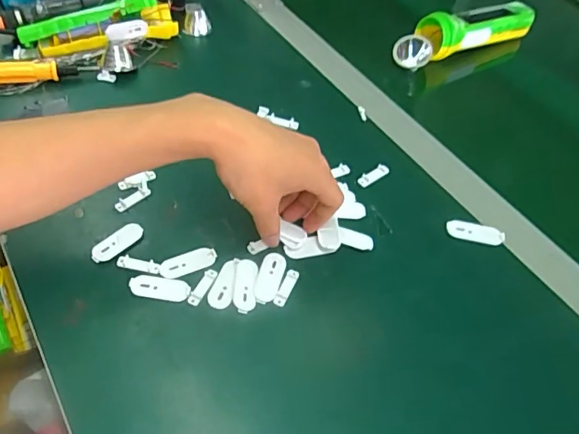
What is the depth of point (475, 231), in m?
0.446
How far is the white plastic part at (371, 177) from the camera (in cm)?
48.4
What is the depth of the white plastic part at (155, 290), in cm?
40.2
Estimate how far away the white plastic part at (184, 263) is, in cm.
42.0
